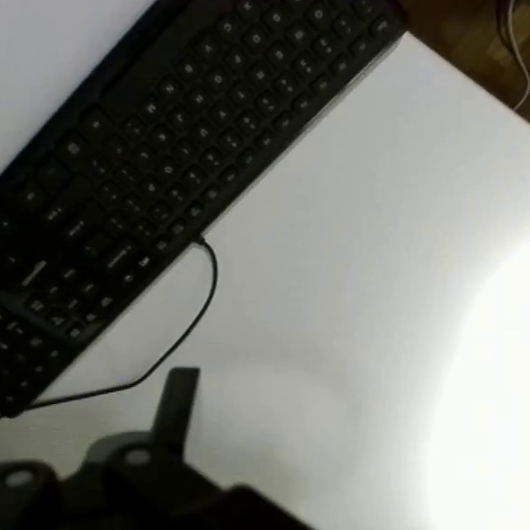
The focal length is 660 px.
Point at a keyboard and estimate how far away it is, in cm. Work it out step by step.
Location: (207, 91)
Edges: (67, 101), (201, 234)
Apparent size = sqrt((201 - 67)^2 + (234 - 101)^2) = 189 px
True size ≈ 13.6 cm
Distance = focal length * true size / apparent size = 660 * 13.6 / 189 = 47.5 cm
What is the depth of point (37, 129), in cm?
46.7
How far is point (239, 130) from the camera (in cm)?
48.6
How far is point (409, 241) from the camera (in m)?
0.592
